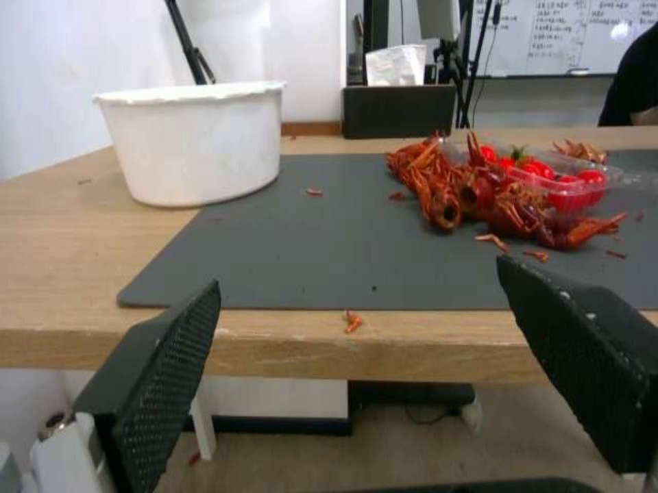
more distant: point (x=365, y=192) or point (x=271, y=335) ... Point (x=365, y=192)
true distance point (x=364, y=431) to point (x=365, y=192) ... 88.8 centimetres
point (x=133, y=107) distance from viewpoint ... 32.2 centimetres
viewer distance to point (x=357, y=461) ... 103.6 centimetres
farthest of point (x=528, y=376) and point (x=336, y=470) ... Point (x=336, y=470)
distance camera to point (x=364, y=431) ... 111.7 centimetres
